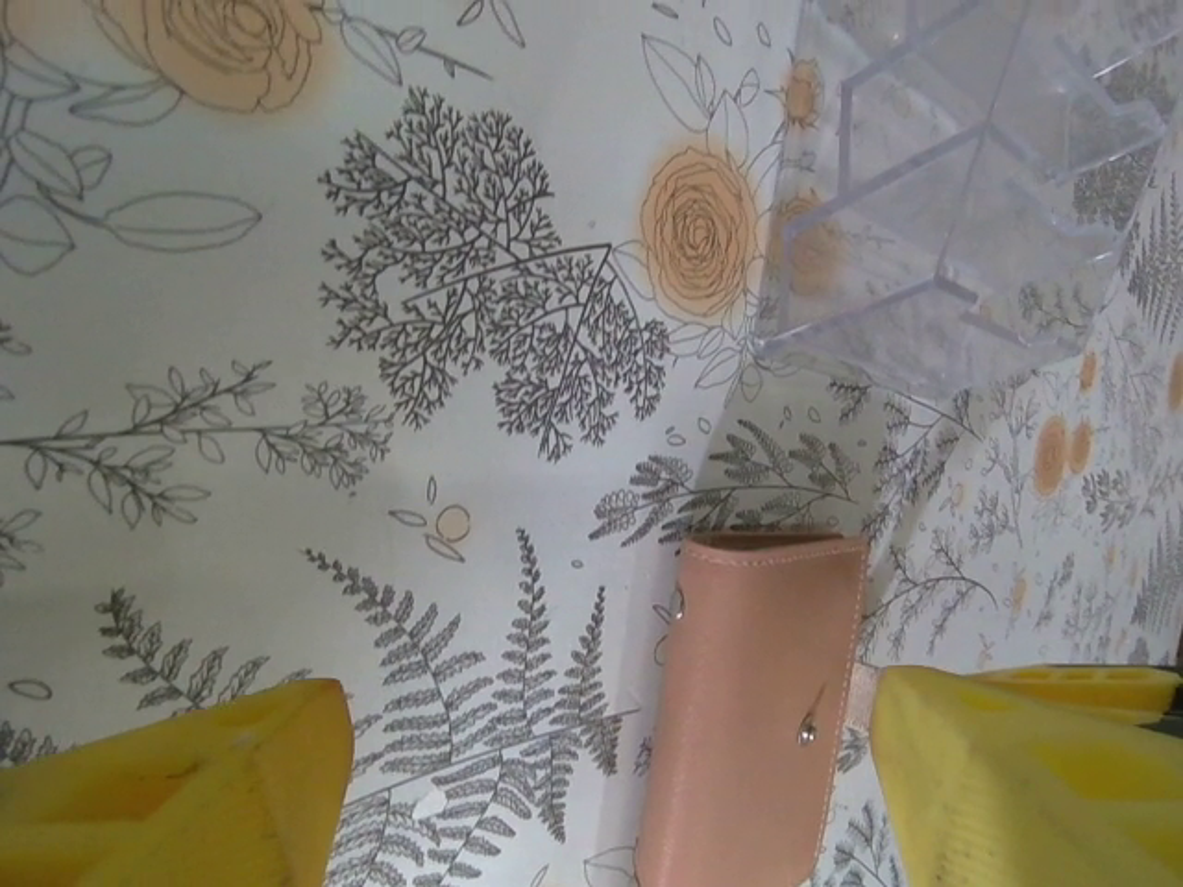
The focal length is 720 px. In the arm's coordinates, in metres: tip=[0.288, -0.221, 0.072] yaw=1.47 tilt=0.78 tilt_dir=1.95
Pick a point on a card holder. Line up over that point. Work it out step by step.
Card holder: pixel (769, 605)
Going straight down, the gripper lands at: (411, 599)
Error right in the image ≈ 0.082 m
Error up in the image ≈ -0.015 m
Image right, in the arm's axes = (cos(yaw), sin(yaw)) = (cos(1.47), sin(1.47)) = (0.101, 0.995)
Image up, in the arm's axes = (-sin(yaw), cos(yaw)) = (-0.995, 0.101)
Move = error right × image right + error up × image up = 0.082 × (0.101, 0.995) + (-0.015) × (-0.995, 0.101) = (0.023, 0.080) m
New position = tip + move = (0.288, -0.221) + (0.023, 0.080) = (0.311, -0.141) m
Length of the move = √(0.023² + 0.080²) = 0.083 m
Lined up already (within 0.02 m)? 0.083 ≥ 0.02, so no
